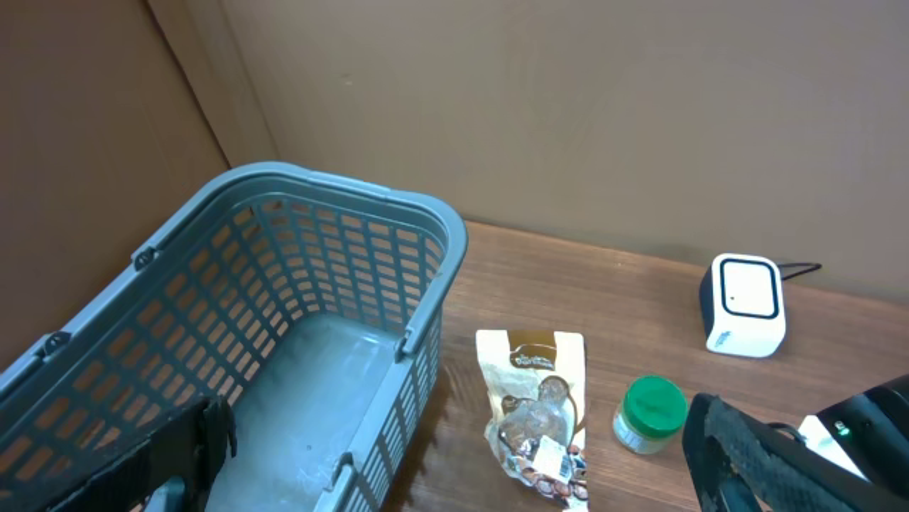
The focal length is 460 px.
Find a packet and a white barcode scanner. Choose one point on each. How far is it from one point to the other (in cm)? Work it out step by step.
Packet: pixel (531, 360), depth ≈ 61.4 cm
White barcode scanner: pixel (743, 312), depth ≈ 61.6 cm
Gap across the image ≈ 29.3 cm
Depth gap = 61.6 − 61.4 = 0.2 cm
Distance = √(gap across the image² + depth gap²) = √(29.3² + 0.2²) = 29.3 cm
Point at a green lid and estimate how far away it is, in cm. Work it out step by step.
Location: (655, 404)
Edge pixels: (641, 431), (671, 381)
Apparent span = √((671 − 641)² + (431 − 381)²) = 58 px
Actual span ≈ 6.9 cm
Depth = focal length × actual span ÷ apparent span = 460 × 6.9 ÷ 58 = 54.7 cm
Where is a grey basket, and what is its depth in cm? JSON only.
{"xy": [270, 307], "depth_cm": 61.8}
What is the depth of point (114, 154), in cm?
58.2
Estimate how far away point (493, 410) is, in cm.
60.7
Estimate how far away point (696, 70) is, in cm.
55.7
